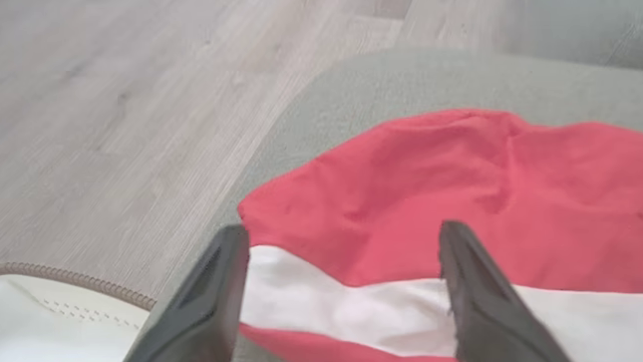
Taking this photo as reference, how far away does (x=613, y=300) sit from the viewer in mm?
168

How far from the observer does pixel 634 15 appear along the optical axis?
486 millimetres

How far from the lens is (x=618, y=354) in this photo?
0.512ft

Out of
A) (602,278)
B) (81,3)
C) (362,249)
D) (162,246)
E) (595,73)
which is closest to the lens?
(602,278)

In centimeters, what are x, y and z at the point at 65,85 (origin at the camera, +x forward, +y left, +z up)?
(103.6, 53.2, 19.9)

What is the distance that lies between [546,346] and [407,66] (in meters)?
0.328

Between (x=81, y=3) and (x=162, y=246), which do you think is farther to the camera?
(x=81, y=3)

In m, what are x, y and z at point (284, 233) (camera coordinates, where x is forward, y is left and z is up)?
(0.205, 0.015, -0.022)

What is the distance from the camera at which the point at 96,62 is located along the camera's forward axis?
43.19 inches

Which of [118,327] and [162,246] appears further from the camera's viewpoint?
[162,246]

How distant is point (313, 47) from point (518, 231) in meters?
0.962

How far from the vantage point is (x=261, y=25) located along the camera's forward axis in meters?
1.185

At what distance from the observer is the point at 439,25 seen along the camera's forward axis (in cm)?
115.3

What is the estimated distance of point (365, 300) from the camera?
18.9 cm

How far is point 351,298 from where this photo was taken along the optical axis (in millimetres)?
190

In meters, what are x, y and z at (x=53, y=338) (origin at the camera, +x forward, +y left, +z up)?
(0.522, 0.286, -0.168)

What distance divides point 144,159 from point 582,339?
0.804 meters

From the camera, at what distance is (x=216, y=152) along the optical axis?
85.7 centimetres

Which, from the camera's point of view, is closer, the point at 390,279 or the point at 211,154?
the point at 390,279

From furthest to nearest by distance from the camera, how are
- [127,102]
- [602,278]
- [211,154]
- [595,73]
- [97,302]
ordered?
[127,102], [211,154], [97,302], [595,73], [602,278]

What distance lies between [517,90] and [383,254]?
0.192 metres

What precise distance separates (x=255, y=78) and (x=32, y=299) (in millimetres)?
617
